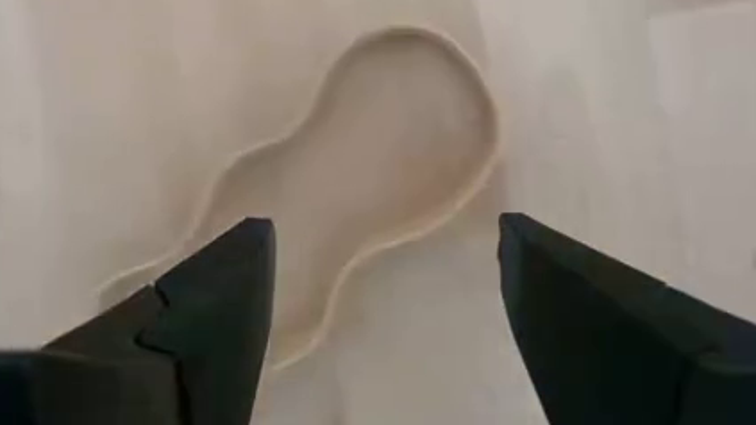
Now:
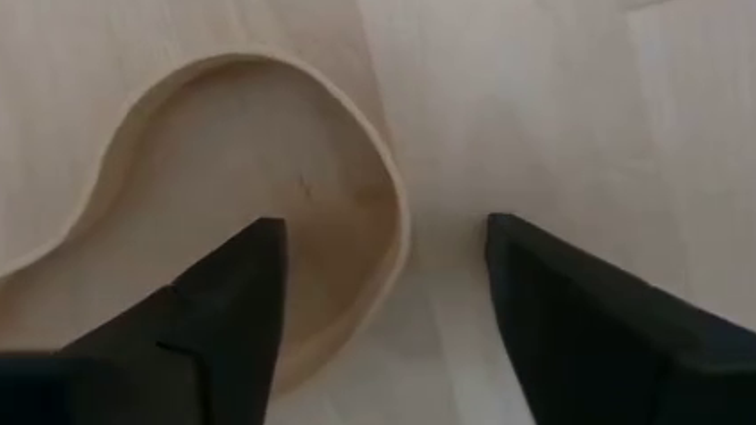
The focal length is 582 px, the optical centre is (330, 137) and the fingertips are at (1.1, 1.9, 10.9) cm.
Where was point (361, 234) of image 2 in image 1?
[466, 143]
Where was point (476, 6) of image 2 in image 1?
[551, 8]
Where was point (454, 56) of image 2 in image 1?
[536, 39]
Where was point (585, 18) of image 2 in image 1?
[621, 21]
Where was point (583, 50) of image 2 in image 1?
[619, 42]
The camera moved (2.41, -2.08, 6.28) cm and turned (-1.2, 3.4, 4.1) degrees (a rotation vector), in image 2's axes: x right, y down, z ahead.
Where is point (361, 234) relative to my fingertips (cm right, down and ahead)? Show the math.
Same point in image 1: (466, 143)
Lens distortion: small
With the camera's turn undone = (466, 143) rotated by (1.2, -3.4, -4.1) degrees = (430, 122)
Disparity in y = 122 - 234 = -112 px
Pixels from centre = 122 - 137 = -15 px
Depth = (focal length * move down - pixels from centre * move ahead) / disparity = (582 * (-2.08) - (-15) * 6.28) / (-112) = (-1210.56 - (-94.2)) / (-112) = -1116.36 / (-112) = 10.0 cm
Right of the camera = (x - centre x) * depth / focal length = (361 - 330) * 10.0 / 582 = 0.5 cm
Down from the camera = (y - centre y) * depth / focal length = (234 - 137) * 10.0 / 582 = 1.7 cm
Offset = (right, down, depth) - fingertips = (0.5, 1.7, 10.0) - (1.1, 1.9, 10.9) = (-0.6, -0.2, -0.9) cm
Would the fingertips close on that exact spot? yes
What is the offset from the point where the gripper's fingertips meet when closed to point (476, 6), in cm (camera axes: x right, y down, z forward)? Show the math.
Same point in image 1: (551, 8)
Lens distortion: small, but the point shifts too little to triangulate reliably
Depth: about 10.6 cm
Right of the camera = (x - centre x) * depth / focal length = (476 - 330) * 10.6 / 582 = 2.7 cm
Down from the camera = (y - centre y) * depth / focal length = (6 - 137) * 10.6 / 582 = -2.4 cm
Offset = (right, down, depth) - fingertips = (2.7, -2.4, 10.6) - (1.1, 1.9, 10.9) = (1.6, -4.3, -0.3) cm
Would the fingertips close on that exact spot? no
